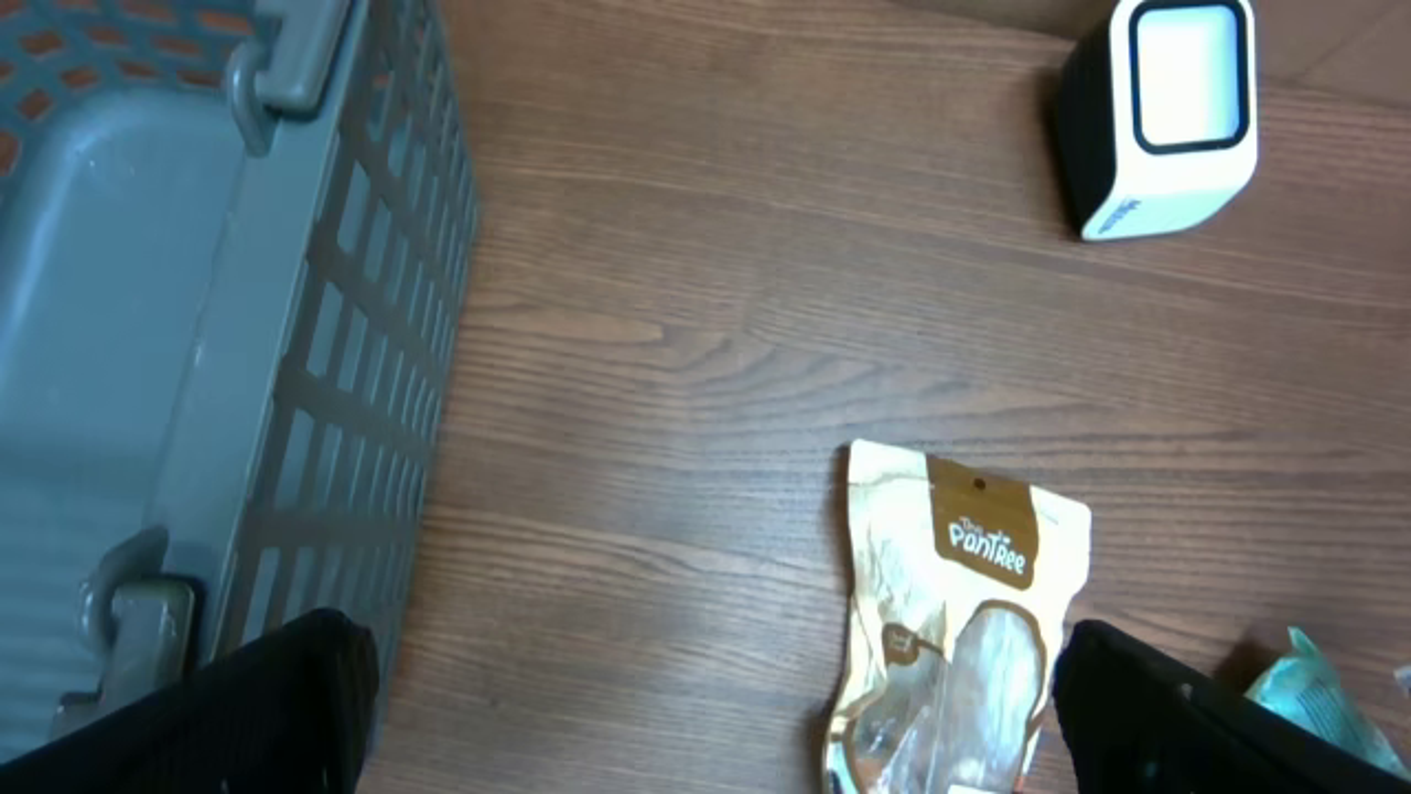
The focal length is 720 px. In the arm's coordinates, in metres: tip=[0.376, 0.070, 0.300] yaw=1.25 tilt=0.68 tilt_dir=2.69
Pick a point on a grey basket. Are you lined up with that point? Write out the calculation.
Grey basket: at (311, 175)
Going straight down, the gripper lands at: (648, 582)
Error right in the picture: about -0.085 m
Error up in the picture: about 0.097 m
Picture right, in the arm's axes = (cos(yaw), sin(yaw)) = (cos(1.25), sin(1.25)) = (0.315, 0.949)
Picture up, in the arm's axes = (-sin(yaw), cos(yaw)) = (-0.949, 0.315)
Move = error right * picture right + error up * picture up = -0.085 * (0.315, 0.949) + 0.097 * (-0.949, 0.315) = (-0.119, -0.050) m
New position = tip + move = (0.376, 0.070) + (-0.119, -0.050) = (0.257, 0.020) m
Distance to move = sqrt((-0.119)^2 + (-0.050)^2) = 0.129 m
Lined up (within 0.02 m)? 0.129 >= 0.02, so no
